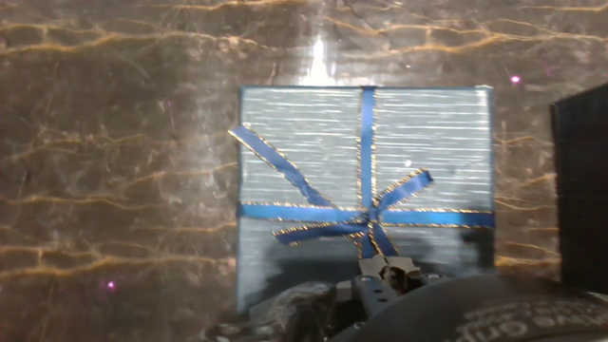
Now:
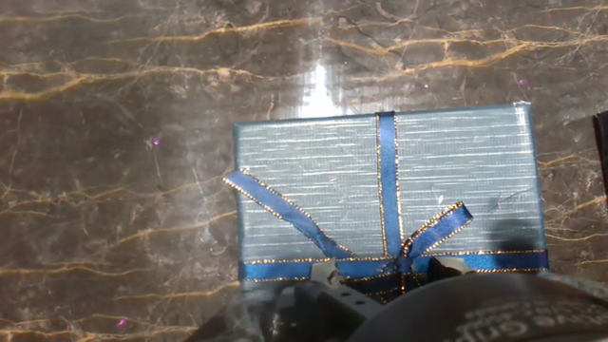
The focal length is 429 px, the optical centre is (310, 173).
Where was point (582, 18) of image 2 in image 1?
[550, 17]
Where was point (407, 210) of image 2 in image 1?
[379, 170]
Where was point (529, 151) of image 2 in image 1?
[486, 128]
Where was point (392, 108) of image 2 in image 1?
[377, 83]
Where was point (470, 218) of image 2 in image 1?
[431, 180]
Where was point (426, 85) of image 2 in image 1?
[408, 66]
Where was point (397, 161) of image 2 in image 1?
[374, 128]
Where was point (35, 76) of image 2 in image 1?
[70, 31]
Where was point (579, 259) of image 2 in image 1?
[527, 226]
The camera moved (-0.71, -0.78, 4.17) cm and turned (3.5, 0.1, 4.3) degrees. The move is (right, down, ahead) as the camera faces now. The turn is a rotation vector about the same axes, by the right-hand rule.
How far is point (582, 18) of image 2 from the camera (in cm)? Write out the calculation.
Match in image 1: (550, 17)
Lens distortion: small
With the camera's turn undone = (550, 17) rotated by (-3.5, -0.1, -4.3) degrees = (533, 29)
Disparity in x = 533 - 582 = -49 px
Pixels from centre = 533 - 310 = 223 px
Depth = (focal length * move right - pixels from centre * move ahead) / disparity = (429 * (-0.71) - 223 * 4.17) / (-49) = (-304.59 - 929.91) / (-49) = -1234.5 / (-49) = 25.2 cm
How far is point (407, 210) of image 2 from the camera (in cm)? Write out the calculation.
Match in image 1: (379, 170)
Lens distortion: small
With the camera's turn undone = (379, 170) rotated by (-3.5, -0.1, -4.3) degrees = (379, 191)
Disparity in x = 379 - 407 = -28 px
Pixels from centre = 379 - 310 = 69 px
Depth = (focal length * move right - pixels from centre * move ahead) / disparity = (429 * (-0.71) - 69 * 4.17) / (-28) = (-304.59 - 287.73) / (-28) = -592.32 / (-28) = 21.2 cm
